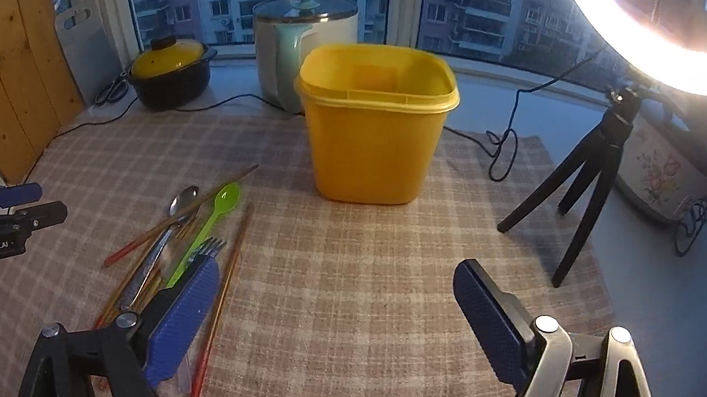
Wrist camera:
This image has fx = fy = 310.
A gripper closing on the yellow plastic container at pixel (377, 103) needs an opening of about 11.8 centimeters.
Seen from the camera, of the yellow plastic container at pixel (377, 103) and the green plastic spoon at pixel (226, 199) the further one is the green plastic spoon.
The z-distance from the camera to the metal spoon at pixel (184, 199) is 31.8 centimeters.
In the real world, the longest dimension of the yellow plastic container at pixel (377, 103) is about 17.2 centimeters.
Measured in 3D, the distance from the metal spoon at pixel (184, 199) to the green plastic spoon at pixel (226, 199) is 5.0 centimeters.
